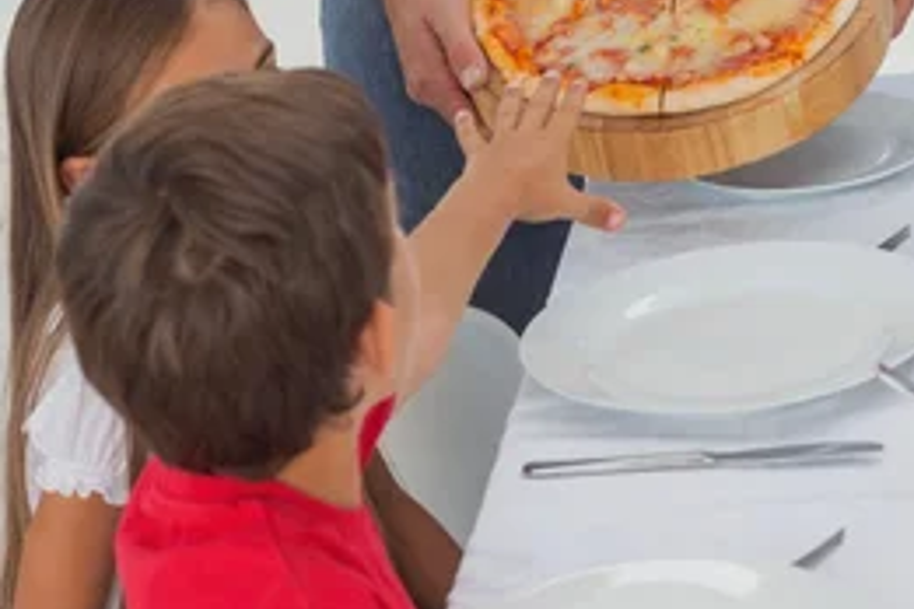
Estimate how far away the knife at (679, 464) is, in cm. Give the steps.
Edge pixels: (521, 468), (883, 452)
Real span across the view ≈ 21.2 cm
Apparent span = √((883 − 521)² + (468 − 452)²) = 362 px
Focal length ≈ 5500 px
Depth = focal length × real span / apparent span = 5500 × 21.2 / 362 = 322.1 cm
